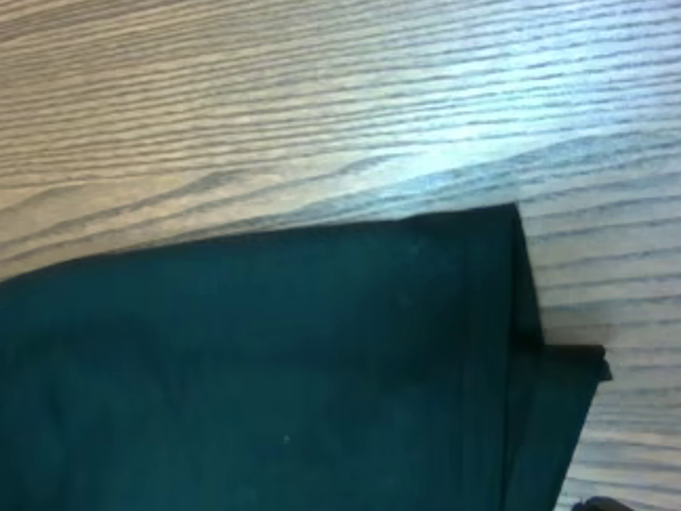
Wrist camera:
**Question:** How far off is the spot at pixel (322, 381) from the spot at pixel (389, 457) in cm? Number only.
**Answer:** 4.6

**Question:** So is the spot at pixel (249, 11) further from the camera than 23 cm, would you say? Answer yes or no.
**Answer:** Yes

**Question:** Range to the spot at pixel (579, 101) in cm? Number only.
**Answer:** 28.8

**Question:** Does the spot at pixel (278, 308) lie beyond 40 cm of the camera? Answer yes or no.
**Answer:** No

